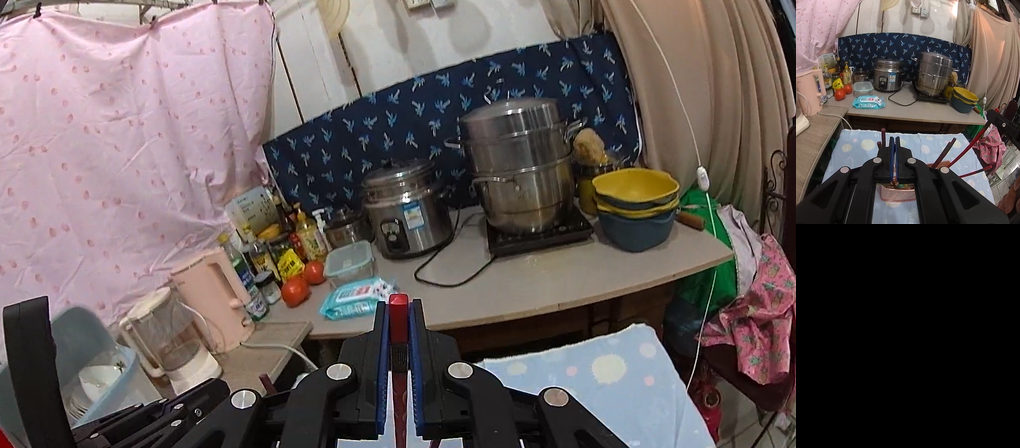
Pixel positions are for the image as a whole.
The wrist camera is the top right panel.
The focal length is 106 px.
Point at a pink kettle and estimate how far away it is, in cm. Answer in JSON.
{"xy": [810, 93], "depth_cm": 42.7}
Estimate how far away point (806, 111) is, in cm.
44.4
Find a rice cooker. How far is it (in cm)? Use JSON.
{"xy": [887, 79], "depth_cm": 78.4}
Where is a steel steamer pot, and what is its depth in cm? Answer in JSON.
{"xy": [934, 75], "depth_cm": 68.1}
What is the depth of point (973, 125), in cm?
79.4
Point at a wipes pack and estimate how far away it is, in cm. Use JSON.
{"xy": [868, 102], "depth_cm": 63.4}
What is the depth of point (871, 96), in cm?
69.3
